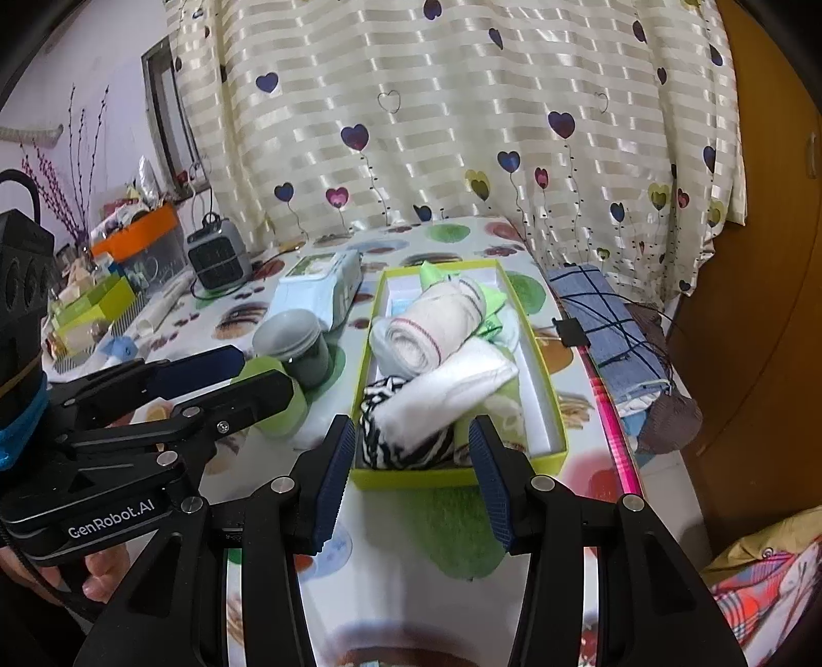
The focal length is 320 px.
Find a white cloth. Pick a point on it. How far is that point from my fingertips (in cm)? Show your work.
Where the fingertips would meet: pixel (411, 431), depth ≈ 12.9 cm
White cloth: pixel (435, 399), depth ≈ 20.1 cm
Forward = object depth - fingertip depth = 20.1 - 12.9 = 7.2 cm
Right of the fingertips ≈ 1.6 cm
Down from the fingertips ≈ -0.1 cm
Total distance = sqrt(forward^2 + right^2 + down^2) = sqrt(7.2^2 + 1.6^2 + (-0.1)^2) = 7.4 cm
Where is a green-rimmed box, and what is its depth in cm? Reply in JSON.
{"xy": [546, 436], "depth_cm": 22.1}
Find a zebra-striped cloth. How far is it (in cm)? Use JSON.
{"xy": [380, 454], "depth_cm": 20.3}
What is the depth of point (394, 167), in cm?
60.6
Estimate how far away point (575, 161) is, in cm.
54.5
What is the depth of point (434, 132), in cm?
54.3
